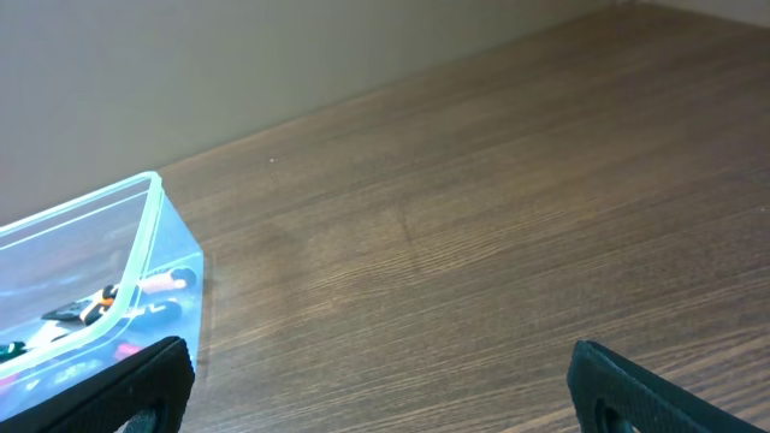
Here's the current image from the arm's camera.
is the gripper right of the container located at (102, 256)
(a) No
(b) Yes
(b)
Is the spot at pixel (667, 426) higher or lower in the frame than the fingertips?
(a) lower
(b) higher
(a)
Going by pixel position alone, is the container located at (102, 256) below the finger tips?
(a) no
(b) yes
(a)
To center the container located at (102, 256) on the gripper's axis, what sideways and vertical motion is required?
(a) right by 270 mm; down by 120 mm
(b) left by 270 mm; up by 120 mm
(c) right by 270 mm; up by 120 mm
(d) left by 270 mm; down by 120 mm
(d)
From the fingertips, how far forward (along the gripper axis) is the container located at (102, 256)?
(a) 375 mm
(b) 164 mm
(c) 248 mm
(c)
